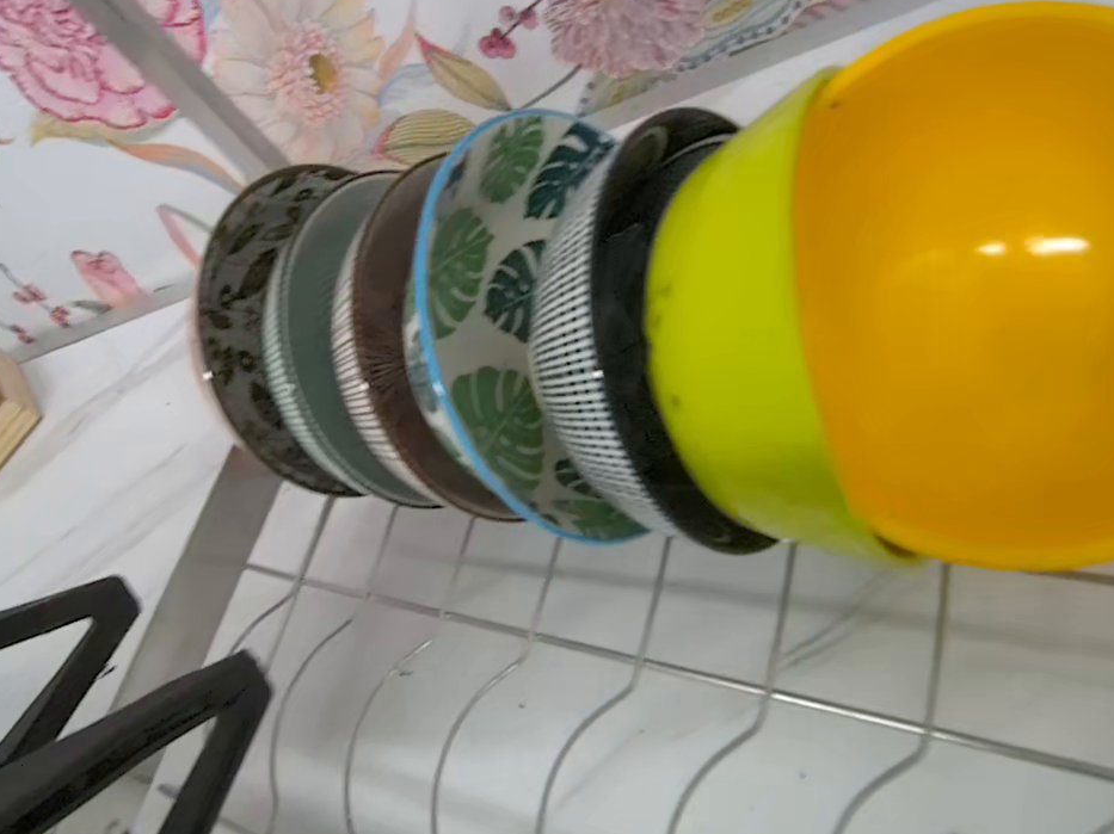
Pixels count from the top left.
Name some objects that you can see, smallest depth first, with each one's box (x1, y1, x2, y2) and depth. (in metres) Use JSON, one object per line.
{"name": "yellow bowl", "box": [645, 69, 893, 560], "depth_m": 0.161}
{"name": "black bowl", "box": [590, 109, 776, 555], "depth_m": 0.190}
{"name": "leaf patterned bowl", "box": [405, 111, 645, 543], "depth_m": 0.203}
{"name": "leaf patterned bowl", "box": [192, 165, 357, 496], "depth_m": 0.257}

